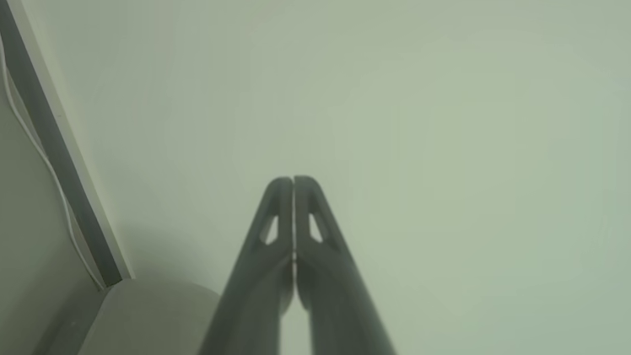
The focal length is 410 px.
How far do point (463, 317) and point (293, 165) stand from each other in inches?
22.01

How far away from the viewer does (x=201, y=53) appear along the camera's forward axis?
0.65 metres

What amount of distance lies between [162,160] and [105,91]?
0.16 metres

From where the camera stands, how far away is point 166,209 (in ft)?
2.72

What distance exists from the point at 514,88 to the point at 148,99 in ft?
2.02

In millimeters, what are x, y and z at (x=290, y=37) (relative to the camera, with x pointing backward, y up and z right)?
(-634, 219, -38)

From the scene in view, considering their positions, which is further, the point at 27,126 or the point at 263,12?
the point at 27,126

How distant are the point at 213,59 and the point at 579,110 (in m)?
0.62

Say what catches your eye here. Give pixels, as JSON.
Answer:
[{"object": "cable", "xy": [5, 73]}]

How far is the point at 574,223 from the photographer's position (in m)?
0.82

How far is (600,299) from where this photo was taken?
921mm

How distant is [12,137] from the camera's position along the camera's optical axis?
2.189ft

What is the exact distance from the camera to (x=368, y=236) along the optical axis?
0.85 metres

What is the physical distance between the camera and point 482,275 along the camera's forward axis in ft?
2.95

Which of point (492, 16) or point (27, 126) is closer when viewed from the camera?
point (492, 16)

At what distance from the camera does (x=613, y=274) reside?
88.2 centimetres

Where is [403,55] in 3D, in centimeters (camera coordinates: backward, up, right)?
(-64.7, 19.4, 14.0)
